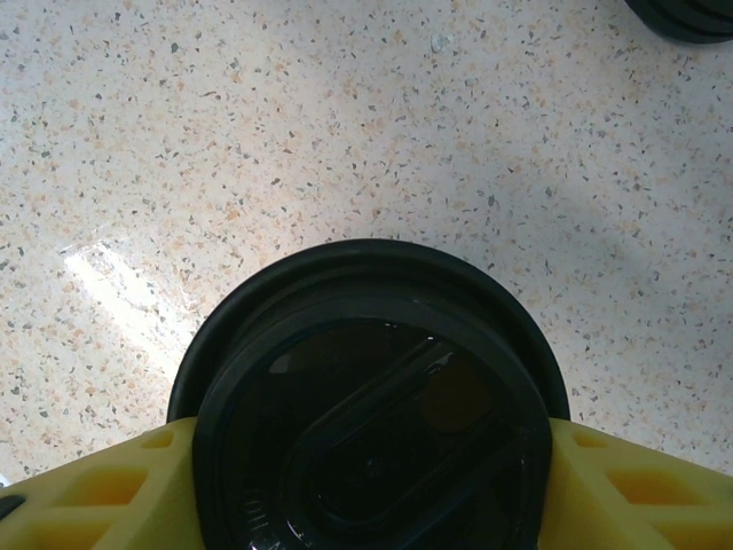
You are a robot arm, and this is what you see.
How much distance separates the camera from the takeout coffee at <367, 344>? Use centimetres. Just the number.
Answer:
8.3
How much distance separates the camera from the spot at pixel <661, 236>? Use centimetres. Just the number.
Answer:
20.4
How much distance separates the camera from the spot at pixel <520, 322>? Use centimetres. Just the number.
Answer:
9.4
